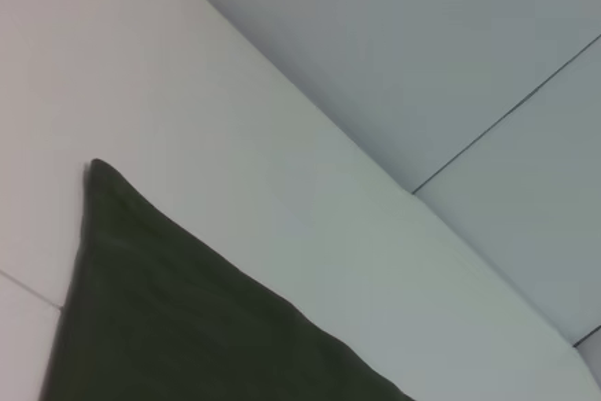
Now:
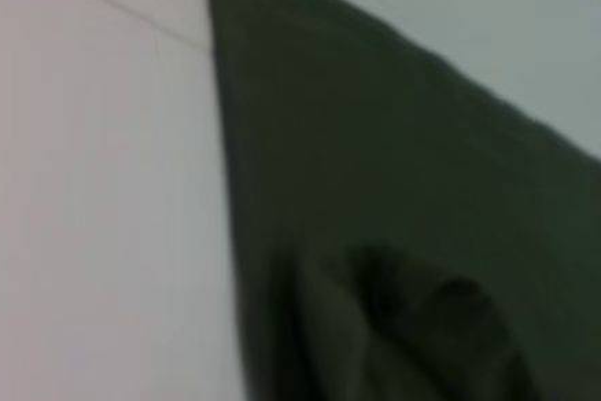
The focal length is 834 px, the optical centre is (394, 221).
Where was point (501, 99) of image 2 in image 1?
[405, 397]
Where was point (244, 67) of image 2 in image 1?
[97, 330]
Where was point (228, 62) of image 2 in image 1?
[78, 322]
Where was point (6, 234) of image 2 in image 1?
out of view
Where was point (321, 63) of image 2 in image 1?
[197, 336]
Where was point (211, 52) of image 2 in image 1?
[60, 310]
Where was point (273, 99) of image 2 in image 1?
[123, 369]
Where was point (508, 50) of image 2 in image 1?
[421, 346]
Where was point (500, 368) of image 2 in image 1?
out of view
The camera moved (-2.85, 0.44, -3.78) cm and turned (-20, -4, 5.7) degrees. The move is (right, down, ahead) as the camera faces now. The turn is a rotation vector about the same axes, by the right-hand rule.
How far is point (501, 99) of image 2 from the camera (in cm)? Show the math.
In image 1: (405, 397)
Lens distortion: small
Corrected for the turn = (405, 397) rotated by (20, 4, -5.7) degrees = (466, 98)
Shift in x = 466 - 501 = -35 px
Pixels from centre = 466 - 394 = 72 px
Depth = (focal length * move right - pixels from centre * move ahead) / shift = (834 * (-2.85) - 72 * (-3.78)) / (-35) = (-2376.9 - (-272.16)) / (-35) = -2104.74 / (-35) = 60.1 cm
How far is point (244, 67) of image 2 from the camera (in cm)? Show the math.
In image 1: (97, 330)
Lens distortion: small
Corrected for the turn = (97, 330) rotated by (20, 4, -5.7) degrees = (156, 63)
Shift in x = 156 - 244 = -88 px
Pixels from centre = 156 - 394 = -238 px
Depth = (focal length * move right - pixels from centre * move ahead) / shift = (834 * (-2.85) - (-238) * (-3.78)) / (-88) = (-2376.9 - 899.64) / (-88) = -3276.54 / (-88) = 37.2 cm
